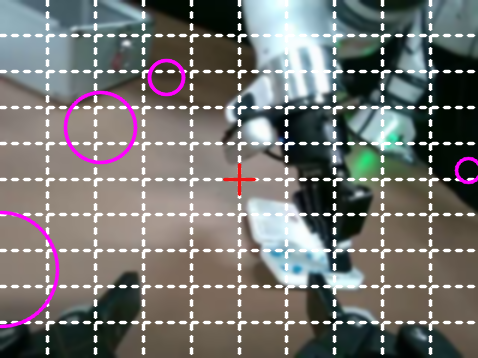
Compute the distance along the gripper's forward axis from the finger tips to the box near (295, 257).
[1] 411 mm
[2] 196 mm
2
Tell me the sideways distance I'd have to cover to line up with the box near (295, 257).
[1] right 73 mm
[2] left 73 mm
1
